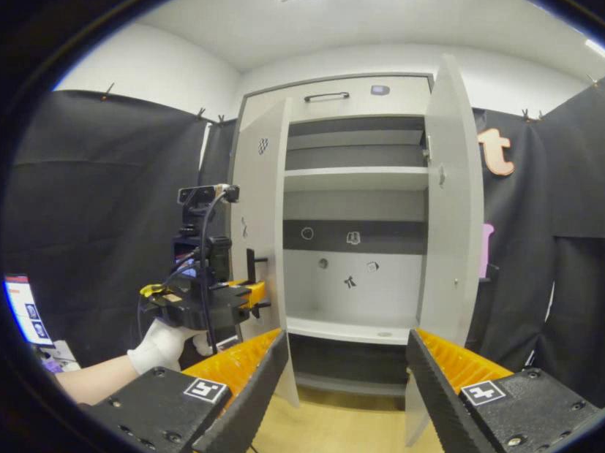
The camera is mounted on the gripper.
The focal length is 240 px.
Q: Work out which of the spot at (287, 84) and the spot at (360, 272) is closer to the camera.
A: the spot at (287, 84)
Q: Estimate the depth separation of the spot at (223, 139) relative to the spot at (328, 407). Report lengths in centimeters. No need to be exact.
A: 68 cm
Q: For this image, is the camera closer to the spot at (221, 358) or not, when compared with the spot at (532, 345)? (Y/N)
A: Y
